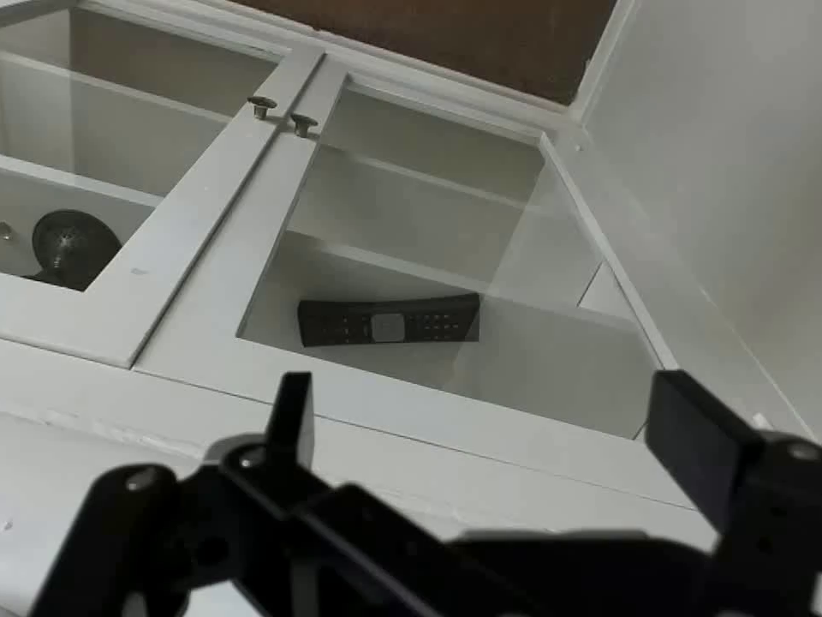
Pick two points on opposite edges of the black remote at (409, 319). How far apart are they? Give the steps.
Real span ≈ 16.1 cm
Edges: (299, 323), (477, 317)
Span in pixels = sqrt((477 - 299)^2 + (323 - 317)^2) = 178 px
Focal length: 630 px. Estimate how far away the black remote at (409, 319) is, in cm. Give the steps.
Depth = focal length * real span / span in pixels = 630 * 16.1 / 178 = 57.0 cm
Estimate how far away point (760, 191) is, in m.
0.56
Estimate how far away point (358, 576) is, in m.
0.08
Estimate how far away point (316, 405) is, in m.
0.34
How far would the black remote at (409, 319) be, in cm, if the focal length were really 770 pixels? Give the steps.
Depth = focal length * real span / span in pixels = 770 * 16.1 / 178 = 69.6 cm
